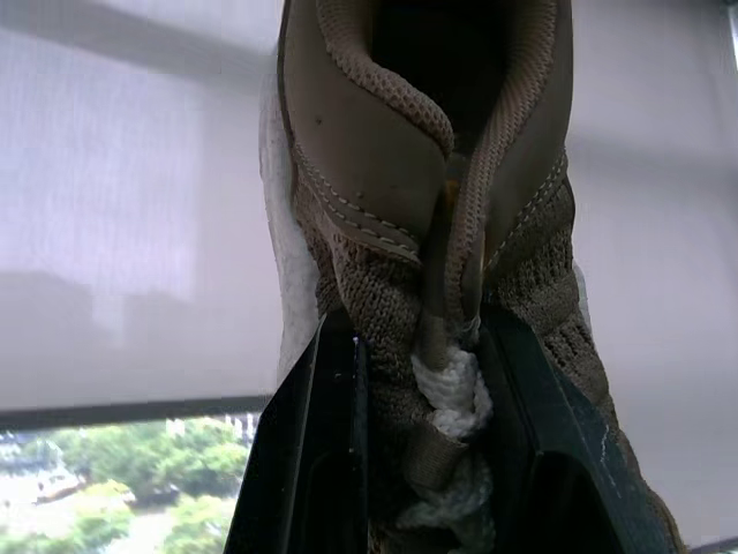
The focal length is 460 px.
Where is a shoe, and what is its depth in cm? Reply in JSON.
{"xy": [427, 202], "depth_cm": 7.0}
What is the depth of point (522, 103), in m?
0.071
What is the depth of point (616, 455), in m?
0.062
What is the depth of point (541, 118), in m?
0.072
